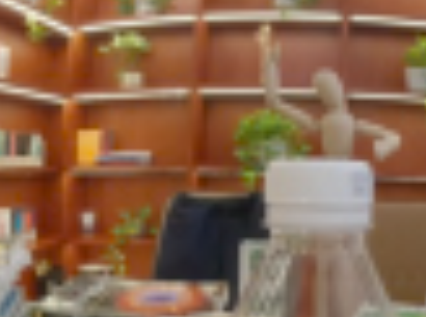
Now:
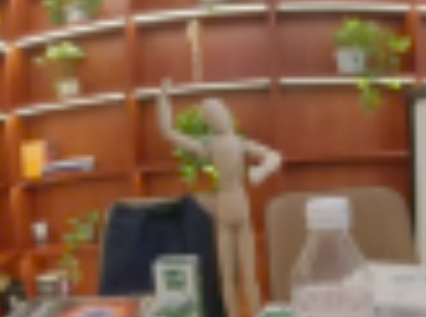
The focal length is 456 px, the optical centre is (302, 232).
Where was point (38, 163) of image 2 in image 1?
[94, 151]
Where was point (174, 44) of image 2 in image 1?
[243, 46]
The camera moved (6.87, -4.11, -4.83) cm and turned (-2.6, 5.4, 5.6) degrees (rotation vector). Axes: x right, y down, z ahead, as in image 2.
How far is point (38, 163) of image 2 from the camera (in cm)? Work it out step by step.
Same point in image 1: (94, 151)
Lens distortion: too large to triangulate
Depth ≈ 229.9 cm
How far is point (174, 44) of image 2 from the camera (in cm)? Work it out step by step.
Same point in image 1: (243, 46)
Lens distortion: too large to triangulate
Depth ≈ 237.8 cm
